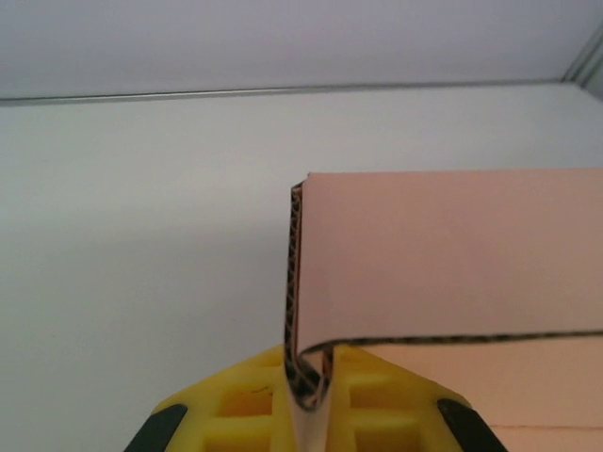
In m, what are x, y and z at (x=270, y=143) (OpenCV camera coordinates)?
(-0.030, -0.086, 0.386)

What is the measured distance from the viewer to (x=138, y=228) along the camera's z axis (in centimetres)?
28.5

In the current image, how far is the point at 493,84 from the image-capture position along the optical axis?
0.59 meters

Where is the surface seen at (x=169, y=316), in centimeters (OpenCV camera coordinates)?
(-8.5, 5.9, 23.9)

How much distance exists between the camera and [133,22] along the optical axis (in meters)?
0.39

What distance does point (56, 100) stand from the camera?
0.38 meters

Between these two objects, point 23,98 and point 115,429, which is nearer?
point 115,429

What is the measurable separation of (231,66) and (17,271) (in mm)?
319

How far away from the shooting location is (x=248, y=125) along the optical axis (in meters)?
0.40

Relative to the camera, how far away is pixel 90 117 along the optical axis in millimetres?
373

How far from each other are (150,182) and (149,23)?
19.7cm

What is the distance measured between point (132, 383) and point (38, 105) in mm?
319

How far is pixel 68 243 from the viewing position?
267mm

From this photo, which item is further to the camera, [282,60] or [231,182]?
[282,60]

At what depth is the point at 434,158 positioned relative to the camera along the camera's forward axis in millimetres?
412

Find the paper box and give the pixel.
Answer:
(452, 265)

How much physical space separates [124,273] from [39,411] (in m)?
0.09

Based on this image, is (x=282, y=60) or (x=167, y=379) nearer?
(x=167, y=379)
